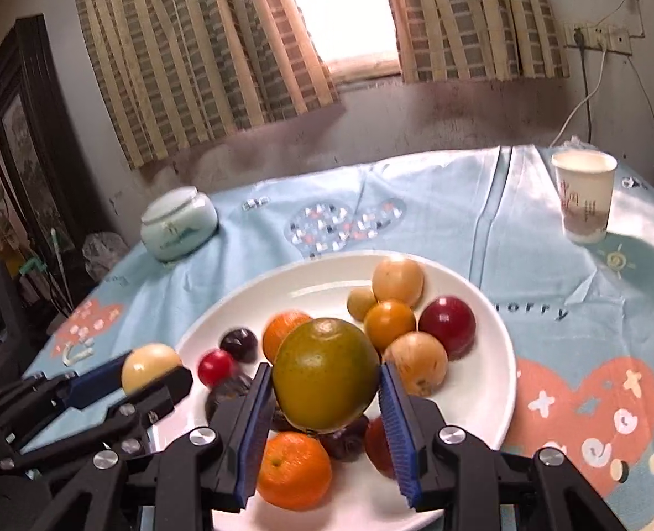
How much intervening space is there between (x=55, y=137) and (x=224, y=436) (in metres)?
1.727

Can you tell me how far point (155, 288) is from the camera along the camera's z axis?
450 mm

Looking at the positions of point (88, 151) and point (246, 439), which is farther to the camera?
point (88, 151)

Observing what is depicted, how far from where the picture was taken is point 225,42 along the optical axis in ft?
2.527

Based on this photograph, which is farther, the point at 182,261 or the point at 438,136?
the point at 438,136

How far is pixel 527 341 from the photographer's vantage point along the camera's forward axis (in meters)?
0.216

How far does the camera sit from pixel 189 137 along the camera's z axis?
109.9cm

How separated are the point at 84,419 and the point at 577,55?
131.6cm

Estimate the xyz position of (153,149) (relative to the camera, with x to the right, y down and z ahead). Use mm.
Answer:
(-630, -431, 1076)

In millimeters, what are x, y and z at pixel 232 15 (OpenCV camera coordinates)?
(-267, -717, 750)

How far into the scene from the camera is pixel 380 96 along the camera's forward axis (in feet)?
3.039

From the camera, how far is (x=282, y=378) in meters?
0.108

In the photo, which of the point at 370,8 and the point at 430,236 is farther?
the point at 370,8

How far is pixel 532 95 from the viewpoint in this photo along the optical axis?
78.0 cm

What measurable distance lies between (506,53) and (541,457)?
2.825 ft

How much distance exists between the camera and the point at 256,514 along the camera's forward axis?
0.508 feet

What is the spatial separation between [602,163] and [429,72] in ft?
2.203

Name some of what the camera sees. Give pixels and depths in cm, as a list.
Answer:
- green-orange fruit [325,373]: 10.2 cm
